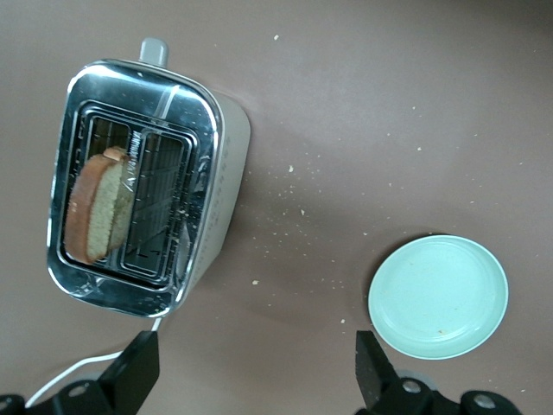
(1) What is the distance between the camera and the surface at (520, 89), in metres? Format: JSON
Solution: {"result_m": 0.440}
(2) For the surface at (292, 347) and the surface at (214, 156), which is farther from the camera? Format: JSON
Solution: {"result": "surface at (292, 347)"}
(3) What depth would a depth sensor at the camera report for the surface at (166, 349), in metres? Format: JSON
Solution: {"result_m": 0.567}
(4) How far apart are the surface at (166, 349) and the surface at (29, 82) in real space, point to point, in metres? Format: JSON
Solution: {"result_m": 0.463}
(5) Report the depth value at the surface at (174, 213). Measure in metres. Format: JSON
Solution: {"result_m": 0.319}
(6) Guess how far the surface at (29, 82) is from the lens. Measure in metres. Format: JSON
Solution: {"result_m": 0.483}
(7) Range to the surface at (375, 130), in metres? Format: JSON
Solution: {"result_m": 0.465}
